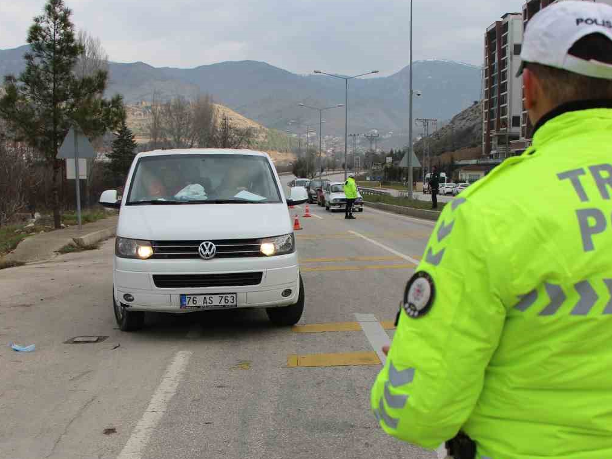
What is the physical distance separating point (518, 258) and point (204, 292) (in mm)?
6342

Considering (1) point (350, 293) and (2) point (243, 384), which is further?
(1) point (350, 293)

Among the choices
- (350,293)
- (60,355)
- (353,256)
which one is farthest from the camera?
(353,256)

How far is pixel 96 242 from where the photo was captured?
21.0m

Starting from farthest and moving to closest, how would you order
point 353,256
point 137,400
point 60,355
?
point 353,256, point 60,355, point 137,400

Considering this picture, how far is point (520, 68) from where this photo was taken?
1896mm

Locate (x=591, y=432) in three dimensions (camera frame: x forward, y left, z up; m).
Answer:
(1.51, -0.60, -0.43)

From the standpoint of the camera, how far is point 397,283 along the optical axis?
11.6 metres

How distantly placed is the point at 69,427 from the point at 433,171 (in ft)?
107

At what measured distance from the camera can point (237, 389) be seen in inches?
237

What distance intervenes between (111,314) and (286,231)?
290 centimetres

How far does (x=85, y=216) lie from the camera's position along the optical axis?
96.7 feet

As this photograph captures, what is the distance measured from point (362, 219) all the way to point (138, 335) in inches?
943

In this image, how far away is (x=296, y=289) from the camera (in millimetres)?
8025

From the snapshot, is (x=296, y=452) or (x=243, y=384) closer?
(x=296, y=452)

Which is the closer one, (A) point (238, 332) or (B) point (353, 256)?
(A) point (238, 332)

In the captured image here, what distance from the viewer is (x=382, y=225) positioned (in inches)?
1061

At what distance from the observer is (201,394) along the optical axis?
19.3ft

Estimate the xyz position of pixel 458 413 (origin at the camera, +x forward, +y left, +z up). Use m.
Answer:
(1.56, -0.33, -0.40)

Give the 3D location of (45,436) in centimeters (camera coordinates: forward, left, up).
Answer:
(499, 174, -139)

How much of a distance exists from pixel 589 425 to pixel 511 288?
34 centimetres

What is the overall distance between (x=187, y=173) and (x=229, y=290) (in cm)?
204

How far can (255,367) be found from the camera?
6706 millimetres
